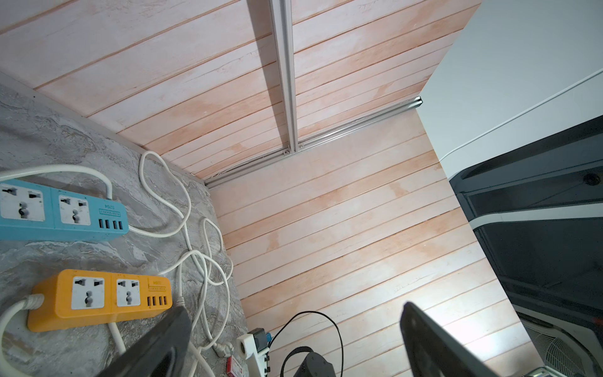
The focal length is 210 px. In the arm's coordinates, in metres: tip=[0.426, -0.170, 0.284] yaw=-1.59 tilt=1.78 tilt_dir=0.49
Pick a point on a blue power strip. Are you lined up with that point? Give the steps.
Blue power strip: at (91, 217)
Where the gripper would land if it went straight down: below the image
Offset right in the image: about -0.138 m
Offset up in the image: about 0.177 m
Image right, in the arm's axes = (cos(yaw), sin(yaw)) = (cos(-1.59), sin(-1.59)) = (-0.019, -1.000)
Image up, in the arm's axes = (-sin(yaw), cos(yaw)) = (1.000, -0.019)
Move = offset right * image right + offset up * image up = -0.138 * (-0.019, -1.000) + 0.177 * (1.000, -0.019) = (0.180, 0.135) m
Goal = tip + move = (0.426, -0.170) + (0.180, 0.135) = (0.606, -0.035) m
Distance to move = sqrt(0.180^2 + 0.135^2) = 0.225 m
Lined up (within 0.02 m)? 0.225 >= 0.02, so no
